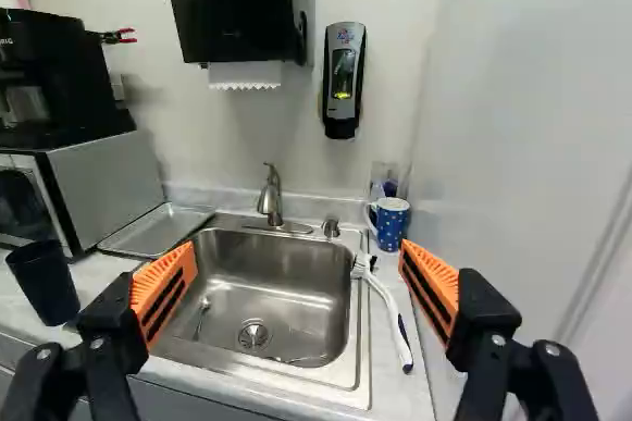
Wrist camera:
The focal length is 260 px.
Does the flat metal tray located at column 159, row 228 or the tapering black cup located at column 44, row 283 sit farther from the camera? The flat metal tray.
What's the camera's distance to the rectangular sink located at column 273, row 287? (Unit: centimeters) 89.9 cm.
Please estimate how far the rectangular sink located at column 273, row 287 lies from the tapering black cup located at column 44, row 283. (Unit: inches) 23.4 in.
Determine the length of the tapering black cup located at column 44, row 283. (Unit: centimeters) 18.9 cm.
